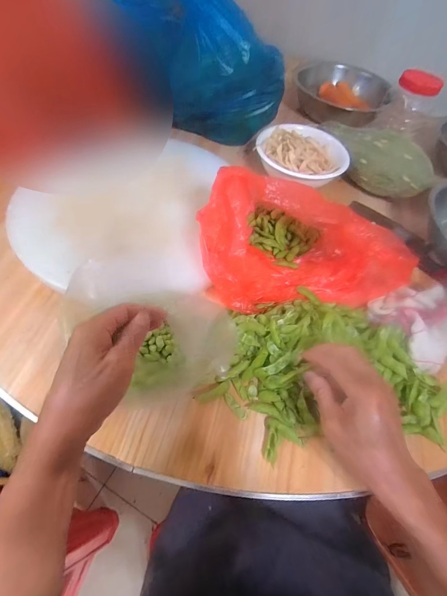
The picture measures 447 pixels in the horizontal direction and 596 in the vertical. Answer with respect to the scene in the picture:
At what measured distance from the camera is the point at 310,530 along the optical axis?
0.381 metres

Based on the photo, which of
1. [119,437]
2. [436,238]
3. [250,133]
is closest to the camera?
[119,437]

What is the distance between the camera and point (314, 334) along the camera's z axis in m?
0.414

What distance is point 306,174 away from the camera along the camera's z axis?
0.596m

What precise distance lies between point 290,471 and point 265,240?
1.151 ft

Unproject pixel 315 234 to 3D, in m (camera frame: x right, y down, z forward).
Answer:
(0.166, -0.114, 0.521)

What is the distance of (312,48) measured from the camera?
158.2cm

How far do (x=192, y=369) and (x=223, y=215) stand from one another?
0.212 metres

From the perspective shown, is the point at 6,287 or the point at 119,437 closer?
the point at 119,437

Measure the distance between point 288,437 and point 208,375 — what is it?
0.126 m

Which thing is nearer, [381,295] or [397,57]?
[381,295]

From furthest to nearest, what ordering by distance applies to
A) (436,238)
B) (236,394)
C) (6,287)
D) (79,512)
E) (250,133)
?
1. (79,512)
2. (250,133)
3. (436,238)
4. (6,287)
5. (236,394)

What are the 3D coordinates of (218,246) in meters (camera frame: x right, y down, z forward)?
(-0.006, -0.070, 0.396)

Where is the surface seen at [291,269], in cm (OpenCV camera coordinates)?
(11.9, -5.0, 51.0)

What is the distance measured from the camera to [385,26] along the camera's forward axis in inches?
51.57

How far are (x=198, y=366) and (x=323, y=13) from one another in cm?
193.1

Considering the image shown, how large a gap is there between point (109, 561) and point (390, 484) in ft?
3.193

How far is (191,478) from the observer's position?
33.9cm

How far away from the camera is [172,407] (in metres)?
0.375

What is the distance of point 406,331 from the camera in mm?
416

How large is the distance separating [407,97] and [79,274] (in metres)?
0.811

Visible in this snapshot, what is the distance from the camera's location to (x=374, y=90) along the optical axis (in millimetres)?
792

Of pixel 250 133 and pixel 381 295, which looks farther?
pixel 250 133
